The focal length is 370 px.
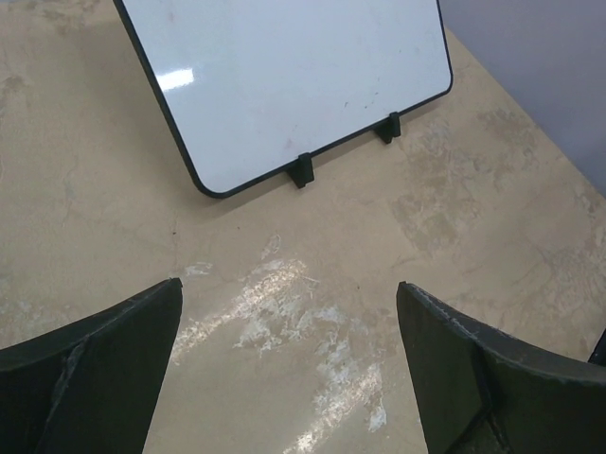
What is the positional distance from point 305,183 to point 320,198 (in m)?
0.029

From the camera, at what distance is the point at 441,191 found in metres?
0.483

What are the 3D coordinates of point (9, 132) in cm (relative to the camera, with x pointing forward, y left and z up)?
(32.9, 27.0, 8.8)

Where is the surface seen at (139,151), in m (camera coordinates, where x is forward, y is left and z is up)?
(0.364, 0.168, 0.078)

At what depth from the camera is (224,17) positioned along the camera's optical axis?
32.5 centimetres

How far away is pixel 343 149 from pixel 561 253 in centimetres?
34.3

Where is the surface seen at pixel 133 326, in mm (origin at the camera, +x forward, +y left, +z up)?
(102, 49, -27)

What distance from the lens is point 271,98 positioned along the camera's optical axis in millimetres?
360

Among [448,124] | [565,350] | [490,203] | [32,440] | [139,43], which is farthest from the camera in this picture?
[448,124]

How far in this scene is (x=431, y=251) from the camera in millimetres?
435

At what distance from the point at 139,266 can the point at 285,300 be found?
13.3 cm

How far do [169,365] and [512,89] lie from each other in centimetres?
70.0

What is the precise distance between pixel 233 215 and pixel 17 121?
0.700 ft

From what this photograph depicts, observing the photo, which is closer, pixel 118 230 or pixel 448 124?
pixel 118 230

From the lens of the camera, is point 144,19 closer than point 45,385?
No

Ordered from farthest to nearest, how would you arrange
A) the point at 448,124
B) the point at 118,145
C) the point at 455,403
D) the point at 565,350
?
the point at 448,124 > the point at 565,350 > the point at 118,145 > the point at 455,403

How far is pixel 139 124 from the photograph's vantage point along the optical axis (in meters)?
0.377

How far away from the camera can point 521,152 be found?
1.903 ft

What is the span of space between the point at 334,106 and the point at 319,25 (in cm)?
8.4

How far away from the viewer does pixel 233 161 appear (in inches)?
13.43

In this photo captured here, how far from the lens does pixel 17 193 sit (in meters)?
0.310

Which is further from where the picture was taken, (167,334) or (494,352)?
(167,334)

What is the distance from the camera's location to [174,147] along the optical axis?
14.92 inches
